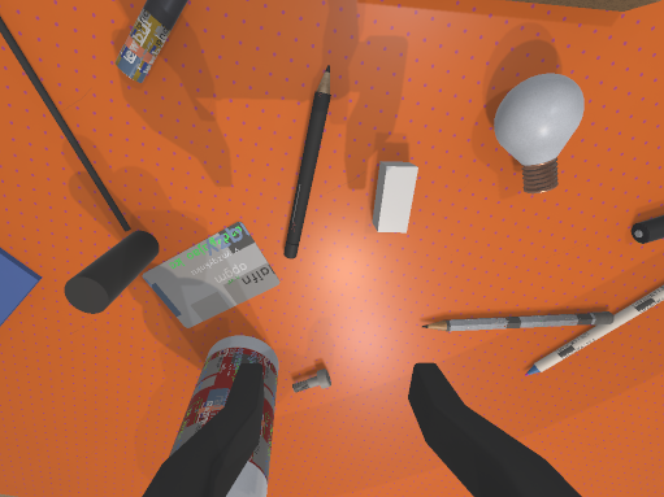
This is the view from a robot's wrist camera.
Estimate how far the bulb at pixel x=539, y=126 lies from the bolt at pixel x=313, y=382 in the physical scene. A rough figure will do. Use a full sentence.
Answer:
Measured in 3D, the distance from the bolt at pixel x=313, y=382 to the bulb at pixel x=539, y=126 is 222 mm.
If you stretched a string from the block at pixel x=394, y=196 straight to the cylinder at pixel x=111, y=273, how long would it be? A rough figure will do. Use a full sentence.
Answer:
The actual distance between the block at pixel x=394, y=196 and the cylinder at pixel x=111, y=273 is close to 164 mm.
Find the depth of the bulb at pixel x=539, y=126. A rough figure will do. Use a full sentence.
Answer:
The estimated depth of the bulb at pixel x=539, y=126 from the camera is 184 mm.
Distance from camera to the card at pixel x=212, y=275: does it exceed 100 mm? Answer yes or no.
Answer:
Yes
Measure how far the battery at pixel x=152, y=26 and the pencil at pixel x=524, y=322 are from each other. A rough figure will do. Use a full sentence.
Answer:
Between the battery at pixel x=152, y=26 and the pencil at pixel x=524, y=322, the distance is 297 mm.
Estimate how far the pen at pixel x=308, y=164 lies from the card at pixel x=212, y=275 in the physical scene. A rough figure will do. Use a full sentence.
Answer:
distance from the card at pixel x=212, y=275 to the pen at pixel x=308, y=164 is roughly 104 mm
